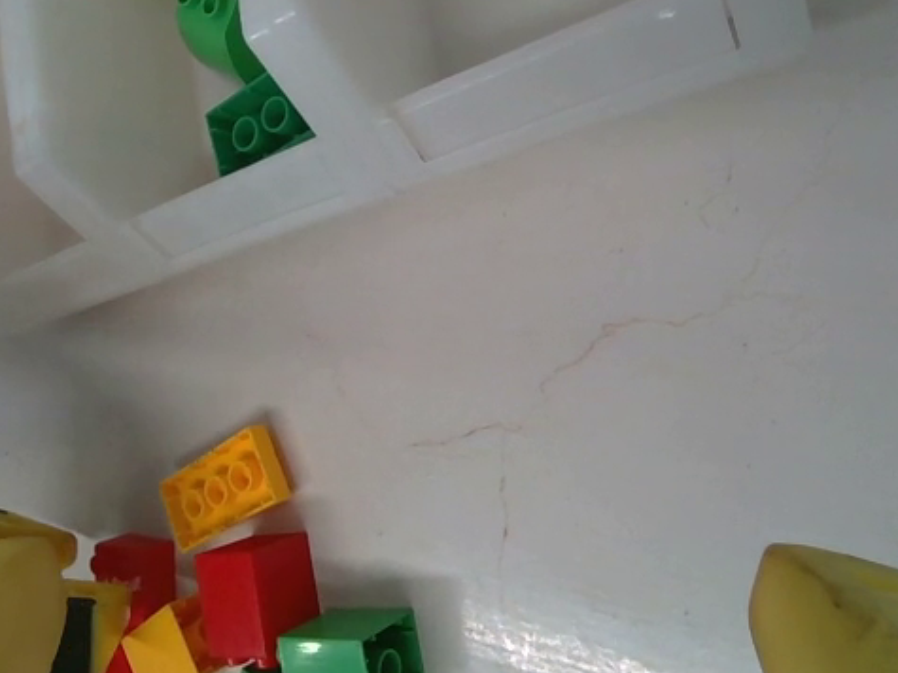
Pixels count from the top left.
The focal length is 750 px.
Question: Which direction on screen, down or up, brings the green brick located at (352, 662) to the white plastic tray located at (449, 10)?
Options: up | down
Answer: up

Question: If the goal is to move the gripper toward the green brick located at (352, 662), is the correct sideways direction left or right?
Options: left | right
Answer: left

Question: Does a leftward translation of the gripper move it toward the white plastic tray located at (449, 10)?
Options: No | Yes
Answer: No

